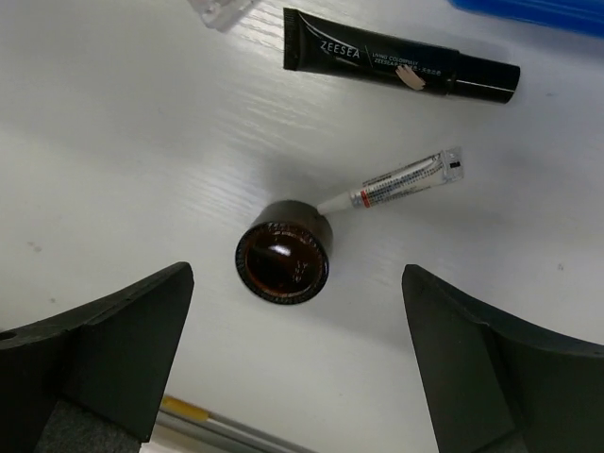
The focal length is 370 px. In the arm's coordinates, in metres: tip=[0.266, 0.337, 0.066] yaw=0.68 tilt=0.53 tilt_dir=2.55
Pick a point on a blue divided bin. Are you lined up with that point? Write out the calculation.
Blue divided bin: at (581, 16)
Where the gripper would land: (306, 248)
Error right in the image ≈ 0.099 m
Error up in the image ≈ 0.094 m
Image right, in the arm's axes = (cos(yaw), sin(yaw)) = (cos(0.68), sin(0.68)) = (0.778, 0.629)
Image up, in the arm's axes = (-sin(yaw), cos(yaw)) = (-0.629, 0.778)
Move = error right × image right + error up × image up = 0.099 × (0.778, 0.629) + 0.094 × (-0.629, 0.778) = (0.018, 0.135) m
New position = tip + move = (0.266, 0.337) + (0.018, 0.135) = (0.284, 0.472) m
Length of the move = √(0.018² + 0.135²) = 0.136 m
Lined up (within 0.02 m)? 0.136 ≥ 0.02, so no
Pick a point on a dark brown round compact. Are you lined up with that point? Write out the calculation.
Dark brown round compact: at (281, 261)
Where the gripper would land: (306, 248)
Error right in the image ≈ -0.011 m
Error up in the image ≈ -0.008 m
Image right, in the arm's axes = (cos(yaw), sin(yaw)) = (cos(0.68), sin(0.68)) = (0.778, 0.629)
Image up, in the arm's axes = (-sin(yaw), cos(yaw)) = (-0.629, 0.778)
Move = error right × image right + error up × image up = -0.011 × (0.778, 0.629) + (-0.008) × (-0.629, 0.778) = (-0.004, -0.013) m
New position = tip + move = (0.266, 0.337) + (-0.004, -0.013) = (0.262, 0.324) m
Length of the move = √((-0.004)² + (-0.013)²) = 0.014 m
Lined up (within 0.02 m)? 0.014 < 0.02, so yes
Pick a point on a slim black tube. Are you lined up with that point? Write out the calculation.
Slim black tube: at (322, 46)
Where the gripper would land: (306, 248)
Error right in the image ≈ 0.005 m
Error up in the image ≈ 0.085 m
Image right, in the arm's axes = (cos(yaw), sin(yaw)) = (cos(0.68), sin(0.68)) = (0.778, 0.629)
Image up, in the arm's axes = (-sin(yaw), cos(yaw)) = (-0.629, 0.778)
Move = error right × image right + error up × image up = 0.005 × (0.778, 0.629) + 0.085 × (-0.629, 0.778) = (-0.050, 0.069) m
New position = tip + move = (0.266, 0.337) + (-0.050, 0.069) = (0.216, 0.406) m
Length of the move = √((-0.050)² + 0.069²) = 0.085 m
Lined up (within 0.02 m)? 0.085 ≥ 0.02, so no
